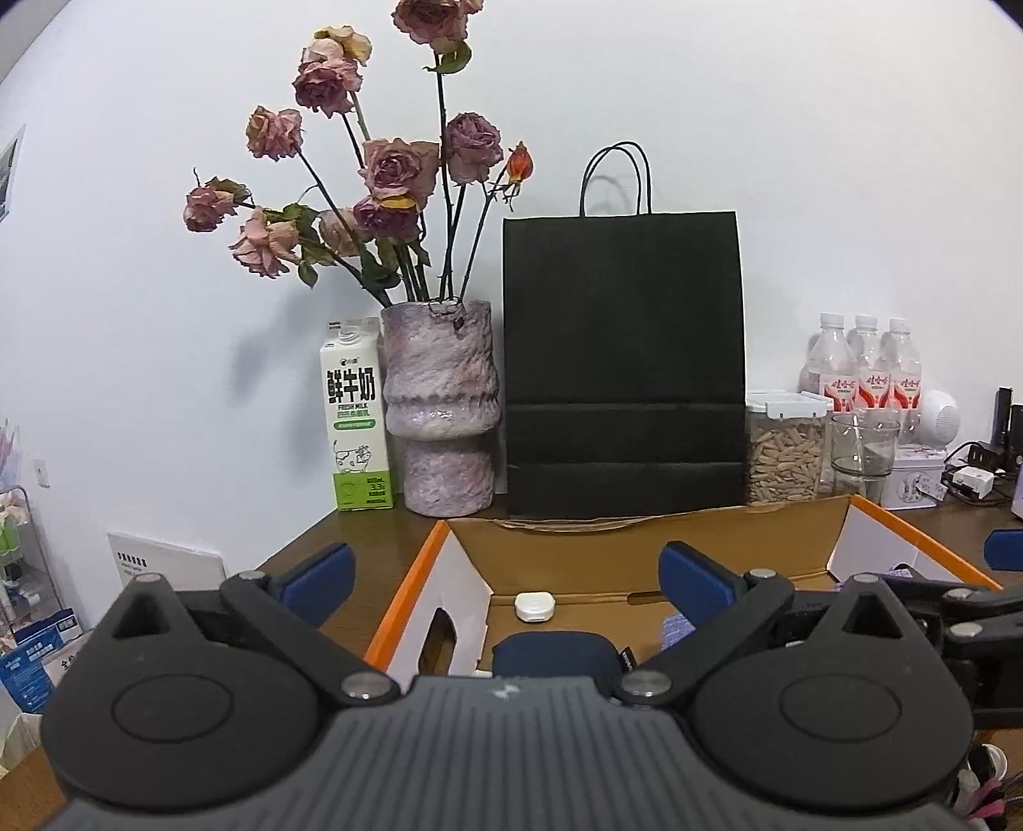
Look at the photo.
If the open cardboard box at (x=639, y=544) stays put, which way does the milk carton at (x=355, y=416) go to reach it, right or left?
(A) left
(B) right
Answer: B
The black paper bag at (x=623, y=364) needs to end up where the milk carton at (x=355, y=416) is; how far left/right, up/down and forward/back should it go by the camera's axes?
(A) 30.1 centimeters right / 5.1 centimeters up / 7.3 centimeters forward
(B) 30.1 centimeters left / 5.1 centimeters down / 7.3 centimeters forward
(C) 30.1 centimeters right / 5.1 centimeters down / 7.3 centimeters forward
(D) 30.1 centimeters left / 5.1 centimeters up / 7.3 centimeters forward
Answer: B
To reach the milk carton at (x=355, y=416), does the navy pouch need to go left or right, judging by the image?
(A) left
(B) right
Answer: A
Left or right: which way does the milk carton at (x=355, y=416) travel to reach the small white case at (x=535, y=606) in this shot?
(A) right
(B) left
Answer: A
